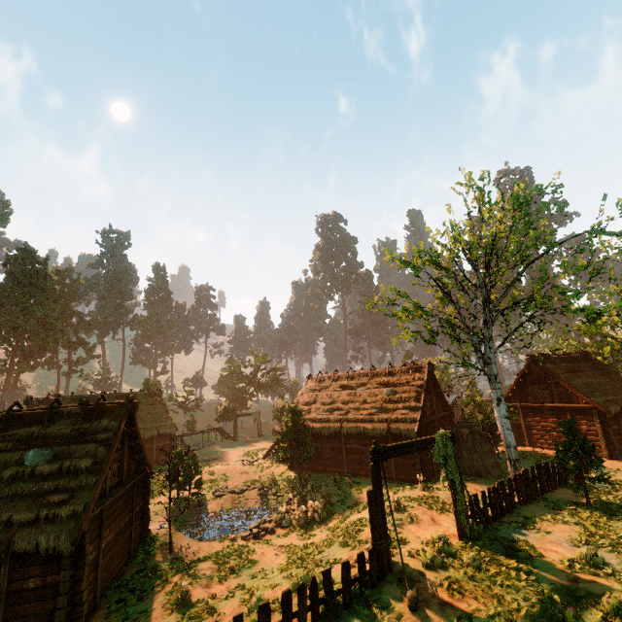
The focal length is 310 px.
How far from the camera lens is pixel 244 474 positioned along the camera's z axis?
91.1ft

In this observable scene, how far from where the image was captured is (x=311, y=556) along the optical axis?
13078mm

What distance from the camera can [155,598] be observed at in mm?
12219

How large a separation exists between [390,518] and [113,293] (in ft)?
236

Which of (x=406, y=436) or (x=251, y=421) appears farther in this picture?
(x=251, y=421)

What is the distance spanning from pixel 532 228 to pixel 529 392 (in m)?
18.7

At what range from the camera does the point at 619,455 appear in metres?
22.2

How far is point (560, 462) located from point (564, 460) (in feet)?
0.62

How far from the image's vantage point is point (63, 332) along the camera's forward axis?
5141 cm

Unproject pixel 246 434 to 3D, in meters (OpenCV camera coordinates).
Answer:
(-10.18, 19.52, 49.00)

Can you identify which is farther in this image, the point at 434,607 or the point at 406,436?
the point at 406,436

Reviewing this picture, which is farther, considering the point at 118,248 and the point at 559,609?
the point at 118,248

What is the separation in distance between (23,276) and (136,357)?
2644 centimetres

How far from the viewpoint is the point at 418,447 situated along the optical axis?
11.0m

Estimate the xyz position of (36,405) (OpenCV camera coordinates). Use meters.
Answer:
(-25.82, 8.91, 29.25)

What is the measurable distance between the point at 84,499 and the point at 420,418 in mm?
18797

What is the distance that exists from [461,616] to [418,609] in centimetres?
101

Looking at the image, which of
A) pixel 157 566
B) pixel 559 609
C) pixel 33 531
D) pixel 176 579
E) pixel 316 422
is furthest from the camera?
pixel 316 422

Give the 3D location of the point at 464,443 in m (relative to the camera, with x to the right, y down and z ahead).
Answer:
(9.80, 8.49, 19.91)

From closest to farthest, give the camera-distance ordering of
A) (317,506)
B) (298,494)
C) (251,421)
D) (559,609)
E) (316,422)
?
(559,609) < (317,506) < (298,494) < (316,422) < (251,421)

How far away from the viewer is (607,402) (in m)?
23.8

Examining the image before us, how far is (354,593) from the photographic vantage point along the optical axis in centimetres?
901

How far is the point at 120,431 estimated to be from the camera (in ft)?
48.6
